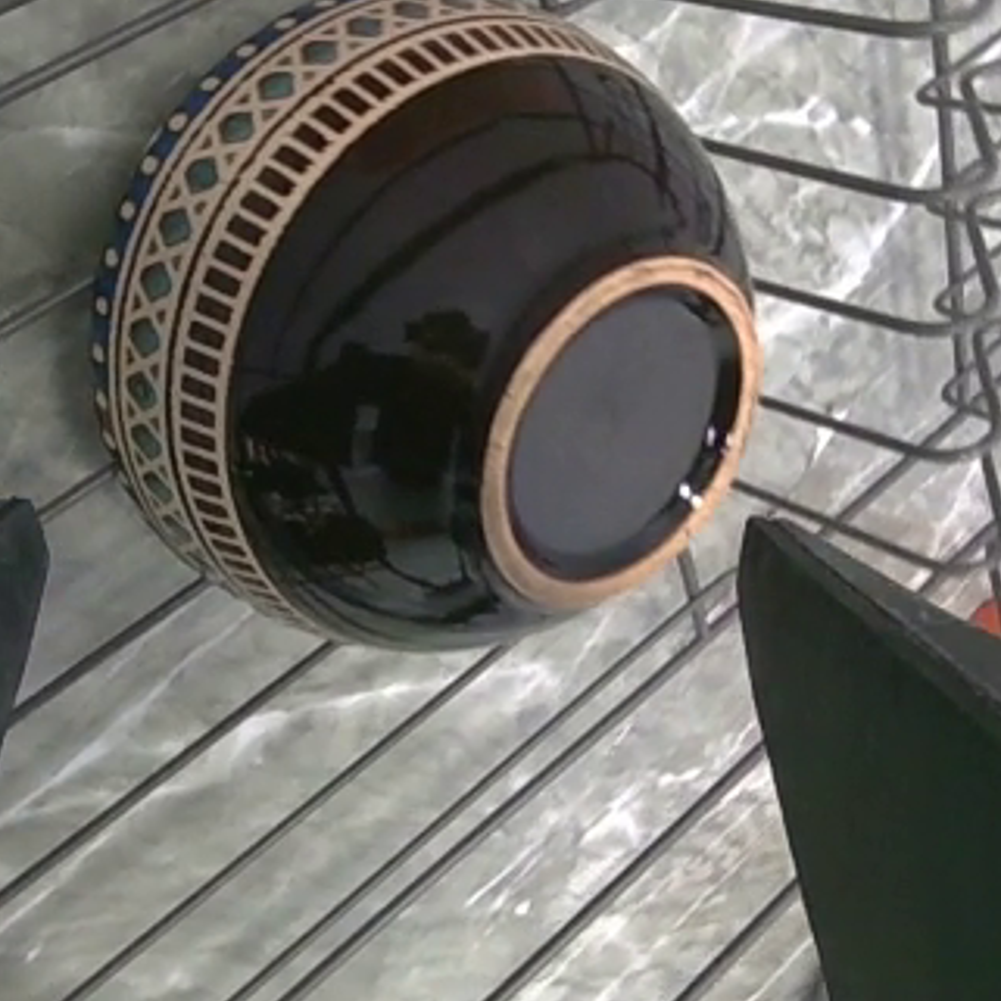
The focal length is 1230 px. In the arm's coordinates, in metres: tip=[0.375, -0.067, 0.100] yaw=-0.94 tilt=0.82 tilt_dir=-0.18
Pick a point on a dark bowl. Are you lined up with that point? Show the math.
Dark bowl: pixel (428, 344)
Going straight down, the gripper lands at: (298, 480)
Gap right in the image ≈ 0.014 m
Gap up in the image ≈ 0.019 m
Image right, in the arm's axes = (cos(yaw), sin(yaw)) = (cos(-0.94), sin(-0.94)) = (0.590, -0.808)
Image up, in the arm's axes = (-sin(yaw), cos(yaw)) = (0.808, 0.590)
Move = gap right × image right + gap up × image up = 0.014 × (0.590, -0.808) + 0.019 × (0.808, 0.590) = (0.024, 0.000) m
Target = tip + move = (0.375, -0.067) + (0.024, 0.000) = (0.399, -0.067) m
Length of the move = √(0.024² + 0.000²) = 0.024 m
Lined up (within 0.02 m)? 0.024 ≥ 0.02, so no
